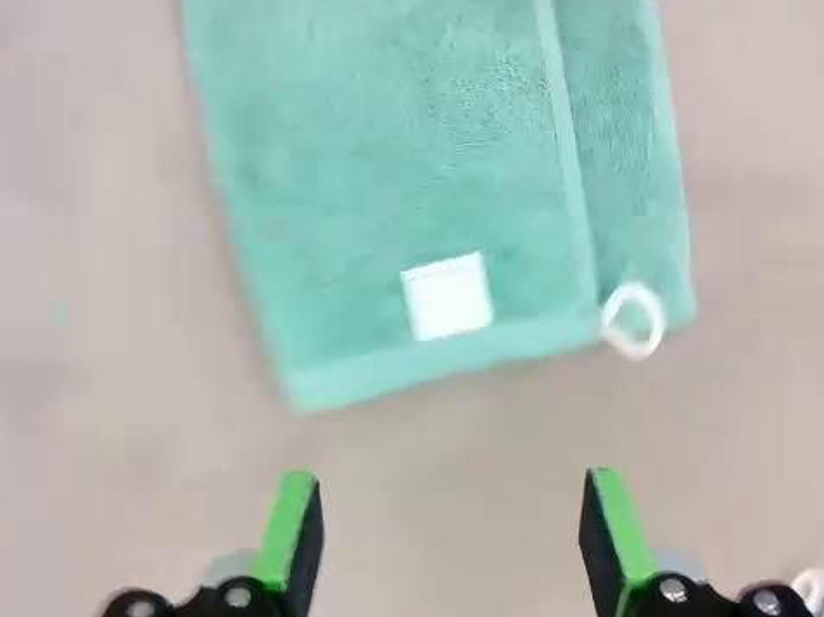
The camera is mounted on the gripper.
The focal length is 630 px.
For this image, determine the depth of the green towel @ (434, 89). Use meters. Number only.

0.246

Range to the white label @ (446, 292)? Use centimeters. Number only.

27.4

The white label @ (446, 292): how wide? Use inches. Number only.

1.4

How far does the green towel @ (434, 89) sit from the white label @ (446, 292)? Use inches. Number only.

3.5

